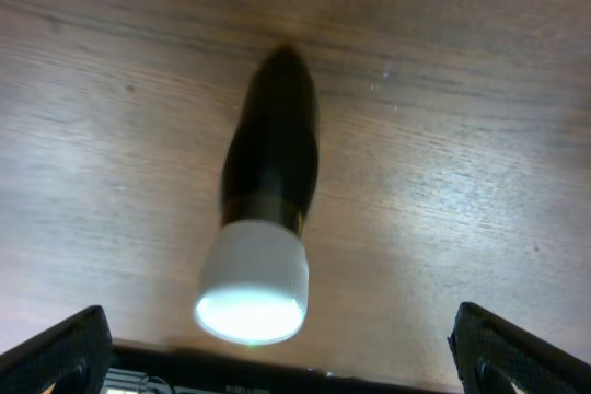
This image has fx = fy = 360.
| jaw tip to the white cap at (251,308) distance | 0.012 metres. |
